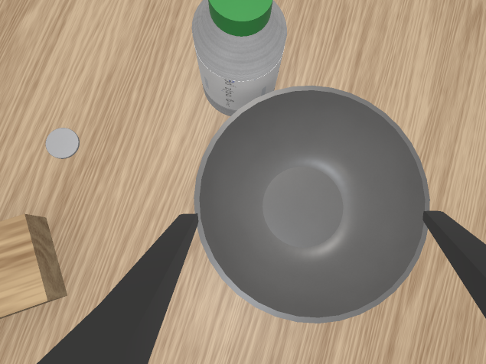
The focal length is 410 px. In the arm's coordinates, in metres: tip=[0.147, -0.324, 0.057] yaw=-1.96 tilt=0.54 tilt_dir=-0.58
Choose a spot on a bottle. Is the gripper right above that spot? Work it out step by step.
Bottle: pixel (238, 48)
Where the gripper would land: (277, 231)
Offset right in the image ~ -0.026 m
Offset up in the image ~ 0.085 m
Image right, in the arm's axes = (cos(yaw), sin(yaw)) = (cos(-1.96), sin(-1.96)) = (-0.379, -0.925)
Image up, in the arm's axes = (-sin(yaw), cos(yaw)) = (0.925, -0.379)
Move = offset right * image right + offset up * image up = -0.026 * (-0.379, -0.925) + 0.085 * (0.925, -0.379) = (0.088, -0.008) m
Target = tip + move = (0.147, -0.324) + (0.088, -0.008) = (0.235, -0.332) m
Length of the move = sqrt(0.088**2 + (-0.008)**2) = 0.088 m
Lined up (within 0.02 m)? 0.088 >= 0.02, so no
